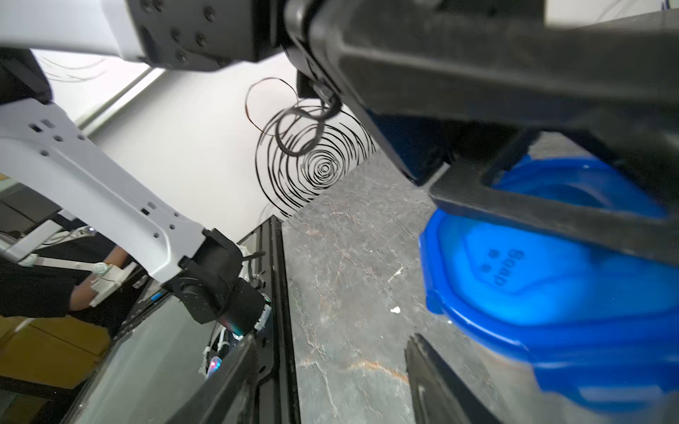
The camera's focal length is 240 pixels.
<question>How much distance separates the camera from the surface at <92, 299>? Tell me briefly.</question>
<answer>That's 101.7 centimeters.</answer>
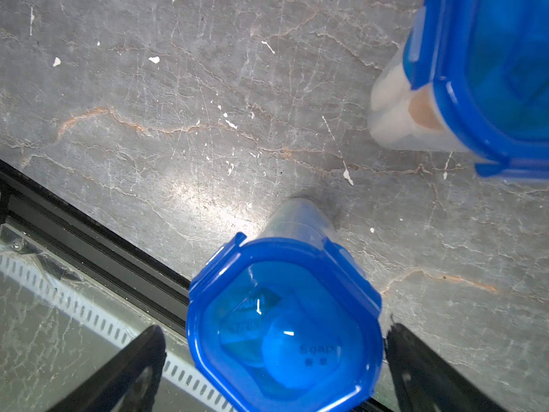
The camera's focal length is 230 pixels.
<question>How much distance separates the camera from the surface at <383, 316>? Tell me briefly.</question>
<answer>That's 24.1 centimeters.</answer>
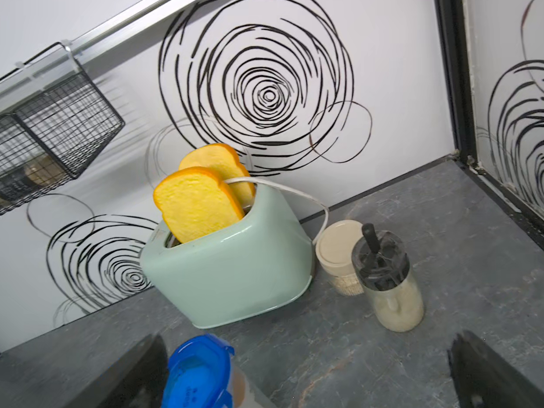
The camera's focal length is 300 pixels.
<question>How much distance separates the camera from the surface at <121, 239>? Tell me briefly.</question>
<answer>That's 68.6 centimeters.</answer>
